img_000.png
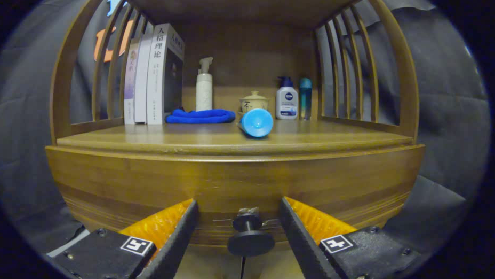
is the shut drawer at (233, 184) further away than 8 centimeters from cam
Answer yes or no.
Yes.

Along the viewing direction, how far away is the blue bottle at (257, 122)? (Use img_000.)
Approx. 16.9 centimeters.

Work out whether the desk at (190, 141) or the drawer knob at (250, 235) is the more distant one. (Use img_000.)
The desk.

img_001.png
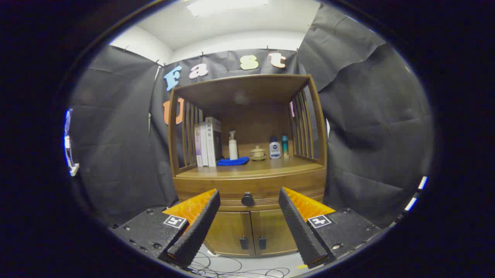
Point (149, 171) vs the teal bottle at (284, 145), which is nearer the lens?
The teal bottle at (284, 145).

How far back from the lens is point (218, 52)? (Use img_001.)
Approx. 111.7 centimeters.

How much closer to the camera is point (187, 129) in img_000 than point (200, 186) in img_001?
12.1 centimeters.

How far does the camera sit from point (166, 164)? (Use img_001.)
Approx. 94.3 centimeters.

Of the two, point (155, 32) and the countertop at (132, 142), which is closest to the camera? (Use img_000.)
The countertop at (132, 142).

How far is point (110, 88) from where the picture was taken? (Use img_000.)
Approx. 25.0 centimeters.

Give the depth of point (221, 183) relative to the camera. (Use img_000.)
Approx. 13.7 centimeters.

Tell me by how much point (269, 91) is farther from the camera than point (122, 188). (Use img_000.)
Approx. 35.2 centimeters.

